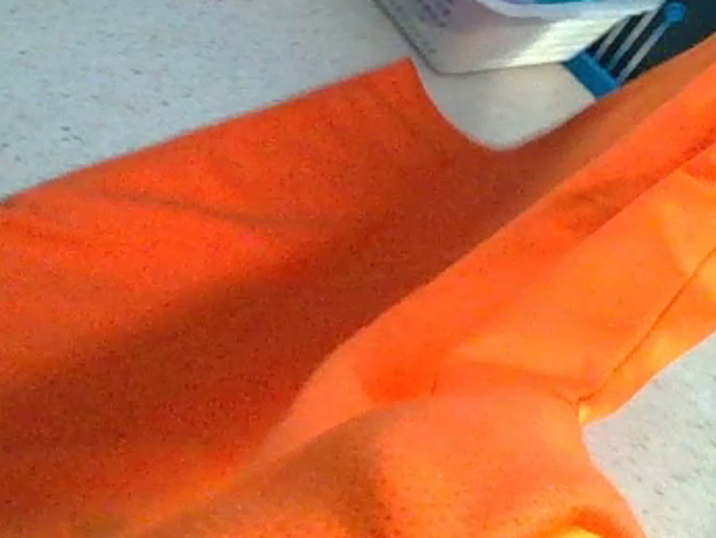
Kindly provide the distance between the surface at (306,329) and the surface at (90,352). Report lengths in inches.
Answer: ~4.4 inches
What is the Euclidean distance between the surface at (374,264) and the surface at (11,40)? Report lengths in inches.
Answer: ~10.8 inches
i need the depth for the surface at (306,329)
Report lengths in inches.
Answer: ~17.8 inches
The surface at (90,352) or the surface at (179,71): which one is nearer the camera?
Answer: the surface at (90,352)
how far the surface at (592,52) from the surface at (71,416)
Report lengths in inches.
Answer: ~26.4 inches
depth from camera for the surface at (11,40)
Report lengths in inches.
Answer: ~20.8 inches
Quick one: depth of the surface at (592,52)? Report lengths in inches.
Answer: ~33.2 inches
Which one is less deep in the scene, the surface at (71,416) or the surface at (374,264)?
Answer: the surface at (71,416)
